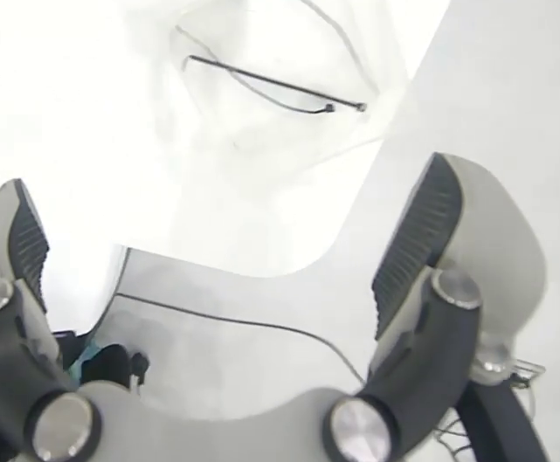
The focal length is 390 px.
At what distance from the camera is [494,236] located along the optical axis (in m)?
0.090

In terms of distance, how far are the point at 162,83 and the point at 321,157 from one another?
103mm

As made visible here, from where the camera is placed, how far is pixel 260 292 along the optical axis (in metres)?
1.153

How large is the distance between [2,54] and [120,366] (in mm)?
904

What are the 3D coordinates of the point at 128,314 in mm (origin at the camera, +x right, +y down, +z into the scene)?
(-447, 235, 1143)

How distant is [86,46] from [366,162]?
0.578 feet

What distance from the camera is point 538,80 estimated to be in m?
0.910

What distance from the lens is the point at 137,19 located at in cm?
17.9

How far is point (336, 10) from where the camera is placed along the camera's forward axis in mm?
192

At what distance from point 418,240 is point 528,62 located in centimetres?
100.6

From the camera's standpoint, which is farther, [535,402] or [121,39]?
[535,402]

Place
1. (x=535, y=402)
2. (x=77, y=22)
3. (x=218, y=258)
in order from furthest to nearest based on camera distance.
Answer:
(x=535, y=402), (x=218, y=258), (x=77, y=22)

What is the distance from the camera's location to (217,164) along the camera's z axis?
0.230 m

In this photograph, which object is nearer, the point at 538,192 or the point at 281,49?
the point at 281,49

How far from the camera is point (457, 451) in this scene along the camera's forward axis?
156.2 cm

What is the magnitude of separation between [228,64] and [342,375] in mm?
1278

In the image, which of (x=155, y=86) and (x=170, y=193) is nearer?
(x=155, y=86)

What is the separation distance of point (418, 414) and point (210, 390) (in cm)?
137.0

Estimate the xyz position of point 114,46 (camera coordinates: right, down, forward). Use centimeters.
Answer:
(-9.0, -10.0, 18.5)

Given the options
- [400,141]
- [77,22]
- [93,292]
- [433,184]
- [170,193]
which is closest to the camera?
[433,184]

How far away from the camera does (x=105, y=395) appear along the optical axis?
0.067 meters

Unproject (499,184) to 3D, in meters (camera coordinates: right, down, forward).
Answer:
(0.048, -0.012, 0.097)

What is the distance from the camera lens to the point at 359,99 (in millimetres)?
220
